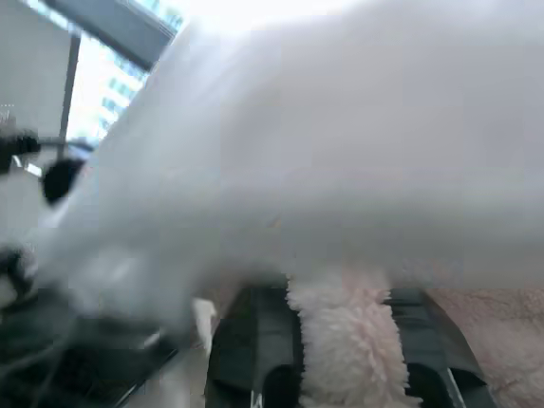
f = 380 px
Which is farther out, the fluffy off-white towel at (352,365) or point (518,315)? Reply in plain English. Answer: Point (518,315) is the farther one.
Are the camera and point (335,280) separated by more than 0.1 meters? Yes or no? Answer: No
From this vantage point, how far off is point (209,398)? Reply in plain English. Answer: 0.058 meters from the camera.
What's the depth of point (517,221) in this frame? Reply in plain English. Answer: 0.076 meters, roughly.
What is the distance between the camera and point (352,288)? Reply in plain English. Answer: That's 0.064 meters.
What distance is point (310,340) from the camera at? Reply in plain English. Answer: 0.059 meters or so.
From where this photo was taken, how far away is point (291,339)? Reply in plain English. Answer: I'd say 0.059 meters.
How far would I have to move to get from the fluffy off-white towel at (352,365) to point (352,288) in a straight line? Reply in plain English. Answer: The distance is about 0.013 meters.
